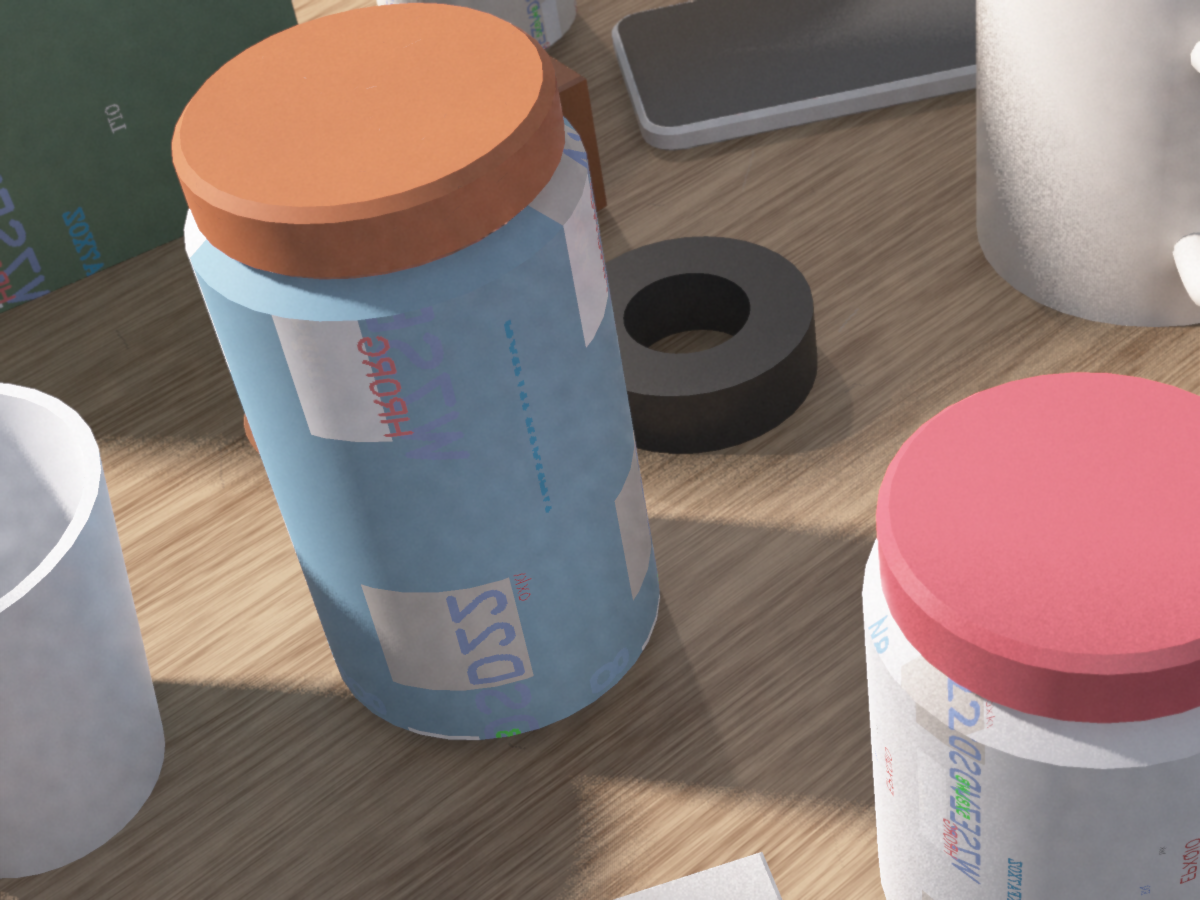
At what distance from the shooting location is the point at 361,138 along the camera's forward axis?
312 mm

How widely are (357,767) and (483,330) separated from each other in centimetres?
12.0

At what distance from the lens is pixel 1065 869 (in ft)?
0.943

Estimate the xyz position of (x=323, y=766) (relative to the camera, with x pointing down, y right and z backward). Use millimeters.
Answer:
(68, -59, -392)

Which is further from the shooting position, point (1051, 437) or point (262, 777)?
point (262, 777)

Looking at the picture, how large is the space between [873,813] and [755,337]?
0.429ft

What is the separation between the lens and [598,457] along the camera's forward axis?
1.161ft

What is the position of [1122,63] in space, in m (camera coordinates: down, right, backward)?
(-0.087, 0.117, -0.412)

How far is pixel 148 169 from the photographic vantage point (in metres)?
0.529

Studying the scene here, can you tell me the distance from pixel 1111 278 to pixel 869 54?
0.135 metres

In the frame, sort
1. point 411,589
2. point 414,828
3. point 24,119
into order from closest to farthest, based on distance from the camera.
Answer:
point 411,589, point 414,828, point 24,119

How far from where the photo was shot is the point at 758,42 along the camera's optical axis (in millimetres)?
568

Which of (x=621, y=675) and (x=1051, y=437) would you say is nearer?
(x=1051, y=437)

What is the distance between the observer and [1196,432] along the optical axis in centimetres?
28.8

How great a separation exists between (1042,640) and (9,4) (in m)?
0.342

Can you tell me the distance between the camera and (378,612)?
362mm

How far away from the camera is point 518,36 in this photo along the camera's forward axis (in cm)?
33.0
